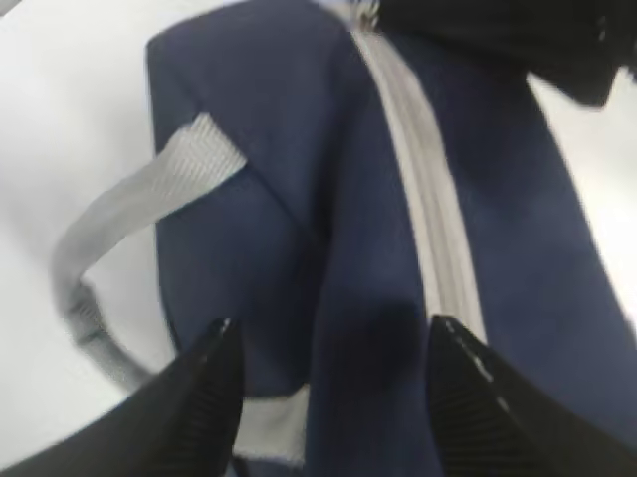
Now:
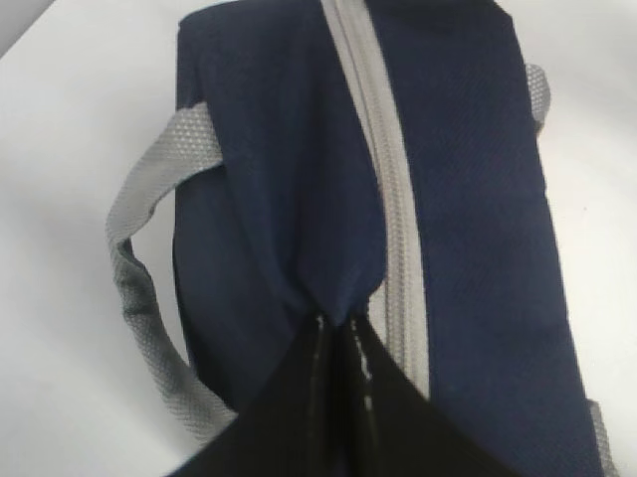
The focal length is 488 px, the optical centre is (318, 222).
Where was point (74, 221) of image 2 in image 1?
[52, 198]
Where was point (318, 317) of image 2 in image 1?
moved
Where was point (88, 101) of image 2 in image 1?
[80, 72]
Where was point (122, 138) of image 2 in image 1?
[114, 115]
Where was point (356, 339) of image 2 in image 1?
on the gripper
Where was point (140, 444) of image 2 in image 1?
hidden
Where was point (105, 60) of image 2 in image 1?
[103, 29]
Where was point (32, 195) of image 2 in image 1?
[9, 165]
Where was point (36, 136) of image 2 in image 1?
[20, 103]
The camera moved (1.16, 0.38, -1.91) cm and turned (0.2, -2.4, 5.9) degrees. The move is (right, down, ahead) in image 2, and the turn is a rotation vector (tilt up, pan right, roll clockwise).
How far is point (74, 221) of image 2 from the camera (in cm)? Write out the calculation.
Match in image 1: (52, 198)
Lens distortion: small
Corrected for the turn = (52, 198) rotated by (-0.2, 2.4, -5.9) degrees = (77, 226)
Parallax in y = 226 - 221 = 5 px, too small to triangulate
Depth by eye ≈ 37.4 cm
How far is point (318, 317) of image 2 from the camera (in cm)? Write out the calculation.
Match in image 1: it moved, so can't triangulate
Depth by eye ≈ 11.4 cm
